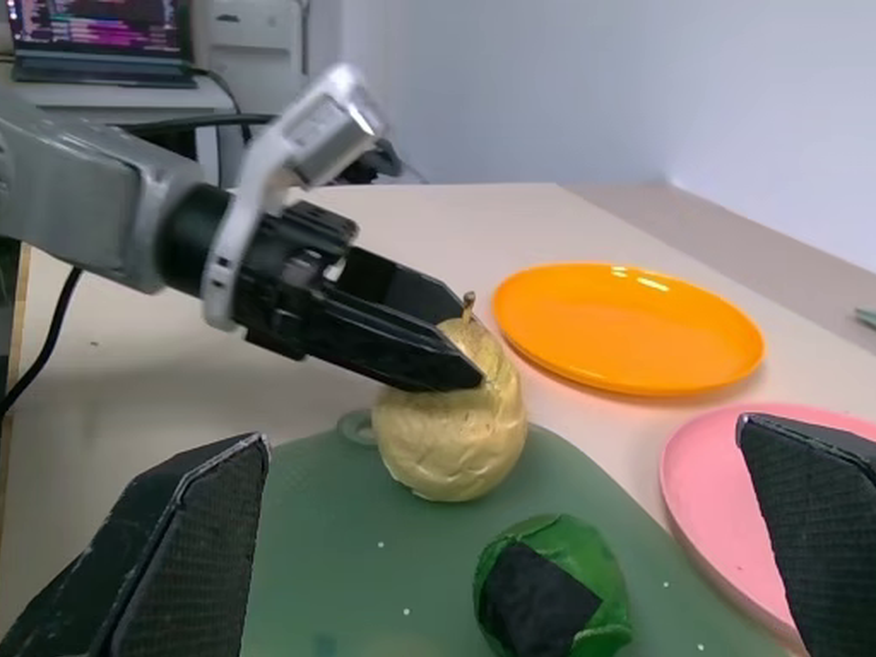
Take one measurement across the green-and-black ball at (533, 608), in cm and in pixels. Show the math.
Actual size ~ 5.2 cm
Edges: (482, 631), (621, 572)
Apparent size = sqrt((621 - 482)**2 + (631 - 572)**2) = 151 px
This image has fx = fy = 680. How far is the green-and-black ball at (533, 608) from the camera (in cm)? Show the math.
Distance from the camera = focal length * actual size / apparent size = 680 * 5.2 / 151 = 23.4 cm
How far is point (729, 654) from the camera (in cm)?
26.8
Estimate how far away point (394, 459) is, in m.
0.306
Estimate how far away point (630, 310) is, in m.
0.547
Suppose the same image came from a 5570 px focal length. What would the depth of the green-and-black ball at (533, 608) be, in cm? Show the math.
Distance from the camera = focal length * actual size / apparent size = 5570 * 5.2 / 151 = 191.8 cm
